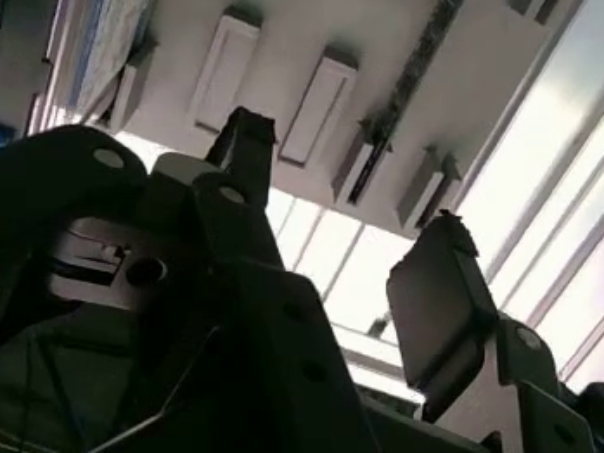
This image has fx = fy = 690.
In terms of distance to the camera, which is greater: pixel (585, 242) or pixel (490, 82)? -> pixel (585, 242)
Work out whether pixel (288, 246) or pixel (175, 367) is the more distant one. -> pixel (288, 246)
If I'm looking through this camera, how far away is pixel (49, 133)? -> 4.0 in
